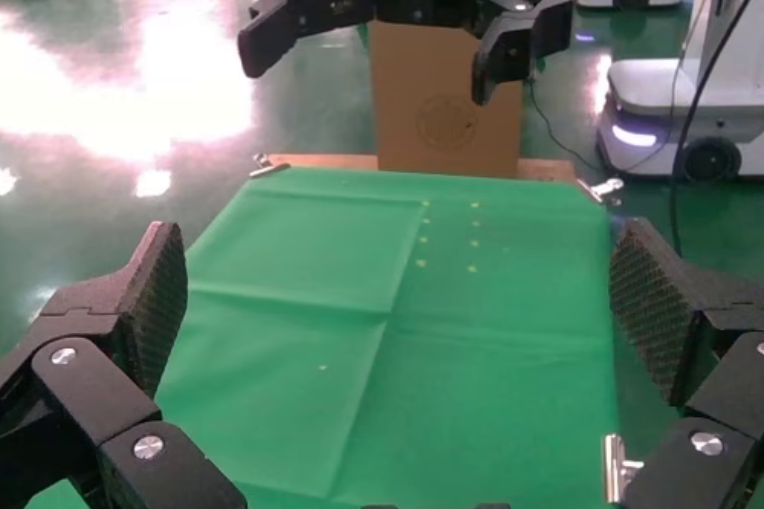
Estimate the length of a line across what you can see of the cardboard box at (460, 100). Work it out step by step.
Actual size ≈ 40.4 cm
Opposite edges: (373, 96), (521, 103)
Size in pixels = √((521 - 373)² + (103 - 96)²) = 148 px
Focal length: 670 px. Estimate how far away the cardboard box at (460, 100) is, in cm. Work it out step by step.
Distance = focal length × actual size / size in pixels = 670 × 40.4 / 148 = 182.9 cm
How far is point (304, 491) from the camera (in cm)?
62.7
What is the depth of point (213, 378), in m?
0.754
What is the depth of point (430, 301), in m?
0.854
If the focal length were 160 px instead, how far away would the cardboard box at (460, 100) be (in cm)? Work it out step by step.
Distance = focal length × actual size / size in pixels = 160 × 40.4 / 148 = 43.7 cm
